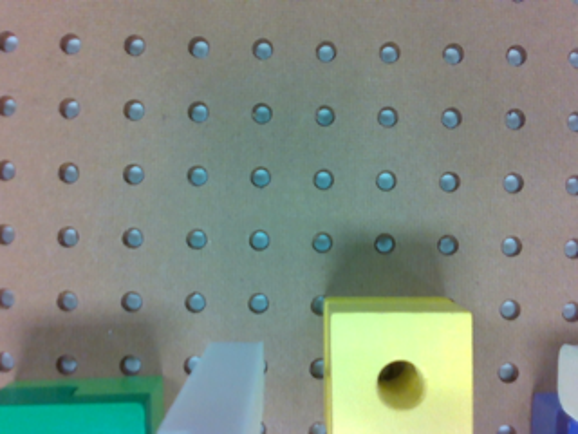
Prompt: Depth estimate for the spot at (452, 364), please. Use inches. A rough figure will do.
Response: 7

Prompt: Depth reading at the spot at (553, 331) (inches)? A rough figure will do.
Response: 9

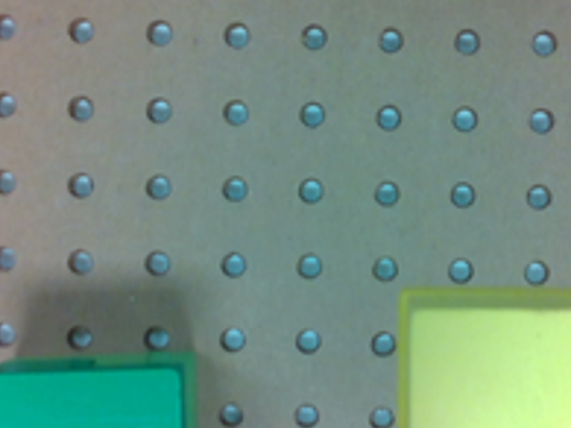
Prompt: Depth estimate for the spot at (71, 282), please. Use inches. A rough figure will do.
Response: 12

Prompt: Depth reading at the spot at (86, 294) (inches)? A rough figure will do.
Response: 12

